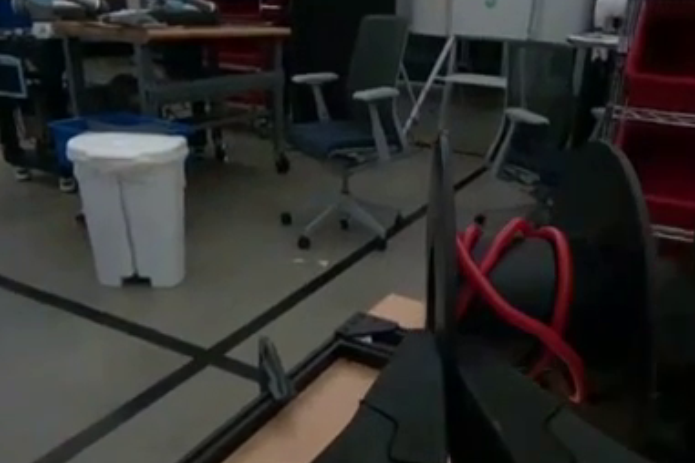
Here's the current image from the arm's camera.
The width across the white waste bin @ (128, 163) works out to 15.3 inches.
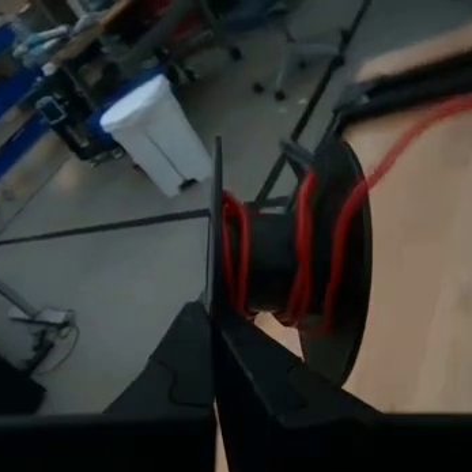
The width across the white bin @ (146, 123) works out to 14.7 inches.
